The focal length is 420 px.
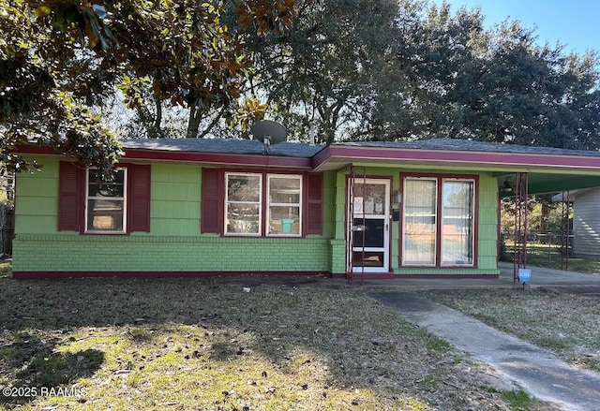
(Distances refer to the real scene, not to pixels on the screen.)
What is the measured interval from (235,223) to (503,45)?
682 inches

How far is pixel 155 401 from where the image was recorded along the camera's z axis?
3086mm

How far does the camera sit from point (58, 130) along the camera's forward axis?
22.9 ft

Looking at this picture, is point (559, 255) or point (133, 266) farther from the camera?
point (559, 255)

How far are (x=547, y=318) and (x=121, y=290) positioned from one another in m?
6.59

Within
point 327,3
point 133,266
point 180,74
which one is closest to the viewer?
point 180,74

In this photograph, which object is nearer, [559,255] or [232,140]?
[232,140]

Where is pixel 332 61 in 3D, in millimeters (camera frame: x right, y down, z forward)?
(1329, -5934, 17359)

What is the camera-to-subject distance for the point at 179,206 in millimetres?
8758

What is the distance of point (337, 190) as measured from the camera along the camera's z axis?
352 inches

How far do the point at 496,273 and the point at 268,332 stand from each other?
6.28 metres

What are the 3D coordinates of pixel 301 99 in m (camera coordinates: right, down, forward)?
(0.07, -4.94, 19.69)

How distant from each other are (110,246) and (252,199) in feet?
9.85

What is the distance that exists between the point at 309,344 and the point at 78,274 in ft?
19.6

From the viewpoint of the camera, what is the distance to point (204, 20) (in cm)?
385

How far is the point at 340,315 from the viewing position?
5.75m

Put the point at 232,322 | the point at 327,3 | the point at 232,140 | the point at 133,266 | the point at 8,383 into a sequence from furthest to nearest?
the point at 327,3, the point at 232,140, the point at 133,266, the point at 232,322, the point at 8,383

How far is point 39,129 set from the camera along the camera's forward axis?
706cm

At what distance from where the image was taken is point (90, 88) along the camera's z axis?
6.15 m

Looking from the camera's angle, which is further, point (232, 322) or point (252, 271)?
point (252, 271)

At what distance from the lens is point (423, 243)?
912cm

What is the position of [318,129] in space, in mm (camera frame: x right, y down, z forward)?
(872, -3624, 20156)

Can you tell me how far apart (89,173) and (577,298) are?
9.43 m
